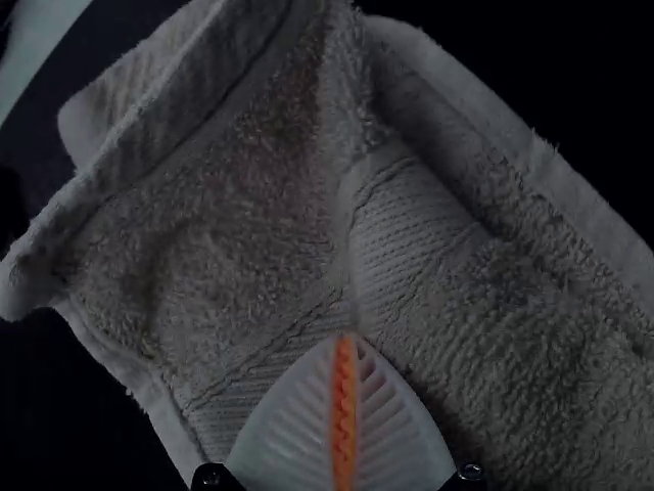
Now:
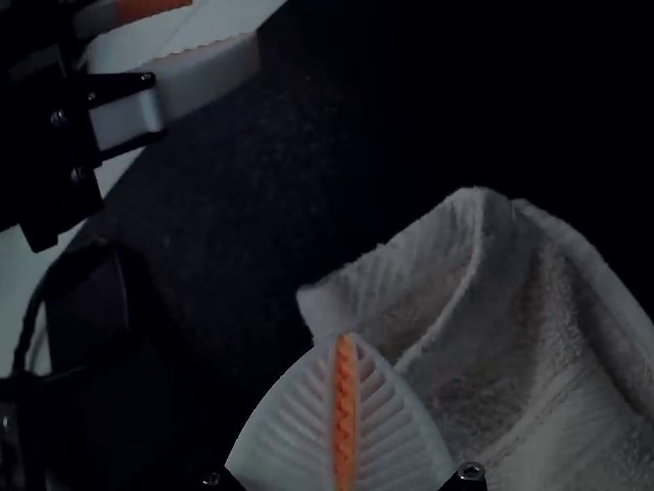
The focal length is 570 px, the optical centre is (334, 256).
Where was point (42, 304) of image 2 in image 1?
out of view
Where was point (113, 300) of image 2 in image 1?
out of view
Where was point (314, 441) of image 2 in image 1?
moved
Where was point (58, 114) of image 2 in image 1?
out of view
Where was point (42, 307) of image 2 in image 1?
out of view
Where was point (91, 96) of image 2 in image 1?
out of view
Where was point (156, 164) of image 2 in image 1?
[40, 81]
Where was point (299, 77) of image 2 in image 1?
out of view
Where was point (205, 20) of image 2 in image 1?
out of view
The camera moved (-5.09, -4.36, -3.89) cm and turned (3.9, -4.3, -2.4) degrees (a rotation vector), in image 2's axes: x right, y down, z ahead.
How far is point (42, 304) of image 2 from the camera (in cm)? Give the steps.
In image 1: out of view, so can't triangulate
Depth by eye ≈ 44.6 cm
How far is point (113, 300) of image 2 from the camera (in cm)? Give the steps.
In image 1: out of view, so can't triangulate
Depth by eye ≈ 36.4 cm
